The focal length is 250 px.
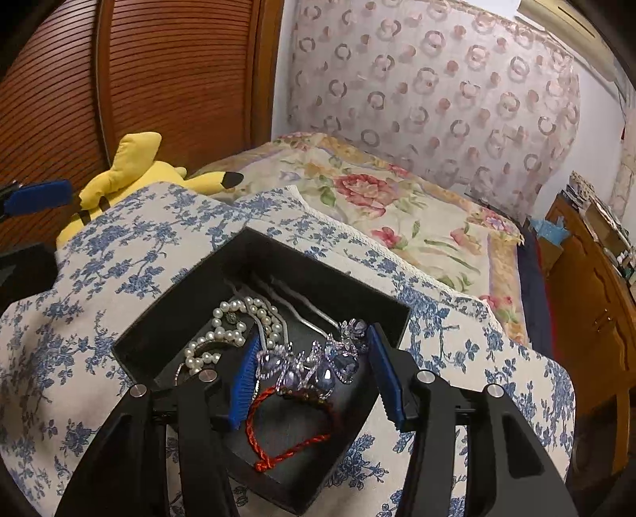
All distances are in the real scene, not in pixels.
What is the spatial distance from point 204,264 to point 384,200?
86.1cm

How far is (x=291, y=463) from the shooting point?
11.4 centimetres

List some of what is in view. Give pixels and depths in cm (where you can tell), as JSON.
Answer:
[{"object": "pearl necklace", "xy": [229, 332]}, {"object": "purple jewelled hair comb", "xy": [314, 364], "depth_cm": 10.7}, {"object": "wooden slatted door", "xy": [159, 72]}, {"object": "yellow plush toy", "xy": [131, 175], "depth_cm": 41.9}, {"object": "red cord bracelet", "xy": [278, 449]}, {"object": "black open jewelry box", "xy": [191, 286], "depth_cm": 14.2}]

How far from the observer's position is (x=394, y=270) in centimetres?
61.1

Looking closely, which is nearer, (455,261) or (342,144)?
(455,261)

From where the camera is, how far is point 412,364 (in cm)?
8.3

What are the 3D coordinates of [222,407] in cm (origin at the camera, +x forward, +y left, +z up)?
(6.3, 2.9, -4.3)

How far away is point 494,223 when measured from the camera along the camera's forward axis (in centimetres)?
91.2

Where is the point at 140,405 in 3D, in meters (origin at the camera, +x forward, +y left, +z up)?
(0.054, 0.056, -0.044)

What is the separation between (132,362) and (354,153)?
1.257 meters

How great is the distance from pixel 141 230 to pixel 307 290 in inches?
8.96

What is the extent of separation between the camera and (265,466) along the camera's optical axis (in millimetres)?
109

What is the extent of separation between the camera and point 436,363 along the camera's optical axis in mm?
172

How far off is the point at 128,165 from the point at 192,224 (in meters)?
0.366

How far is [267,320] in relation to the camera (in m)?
0.176

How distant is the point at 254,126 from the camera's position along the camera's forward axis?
1.100m

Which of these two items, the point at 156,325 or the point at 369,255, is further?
the point at 369,255
